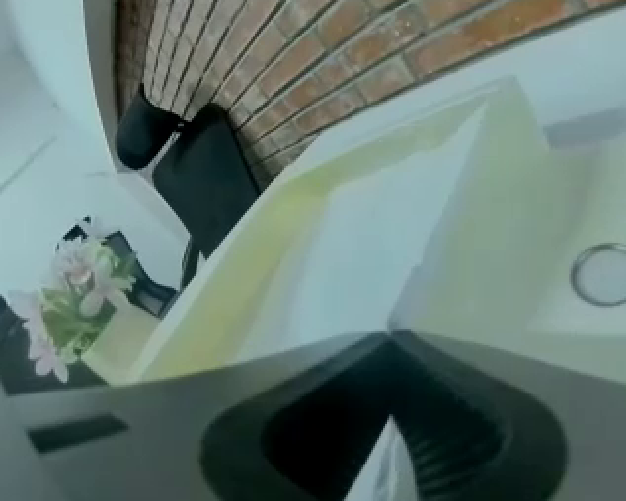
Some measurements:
how much further is the surface at column 143, row 196 than the surface at column 386, row 79 from the cam
Reply in plain English. -> It's 2.454 metres farther away.
farther from camera: the surface at column 295, row 137 or the surface at column 326, row 46? Reply in plain English. -> Looks like the surface at column 295, row 137.
Which is nearer in depth, the surface at column 378, row 8 or the surface at column 200, row 58? Reply in plain English. -> The closer one is the surface at column 378, row 8.
